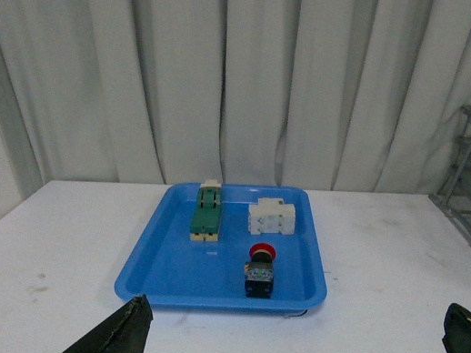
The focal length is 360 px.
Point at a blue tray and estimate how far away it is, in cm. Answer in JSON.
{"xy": [164, 264], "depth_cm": 52.9}
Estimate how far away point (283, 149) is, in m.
0.709
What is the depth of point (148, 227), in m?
0.552
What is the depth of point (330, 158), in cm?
70.7
